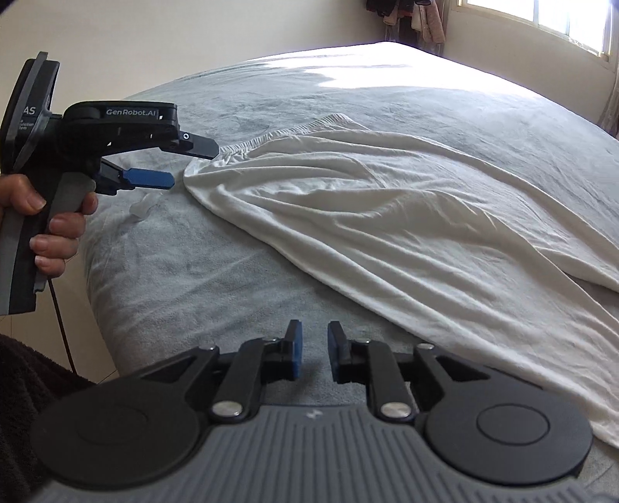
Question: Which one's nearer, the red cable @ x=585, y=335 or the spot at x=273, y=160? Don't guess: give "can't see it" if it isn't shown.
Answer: can't see it

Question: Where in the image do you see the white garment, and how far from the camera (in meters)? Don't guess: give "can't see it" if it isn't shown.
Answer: x=406, y=216, 0.236 m

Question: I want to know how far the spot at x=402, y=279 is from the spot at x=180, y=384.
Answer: 0.175 m

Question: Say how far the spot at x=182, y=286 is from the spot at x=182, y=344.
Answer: 0.051 m

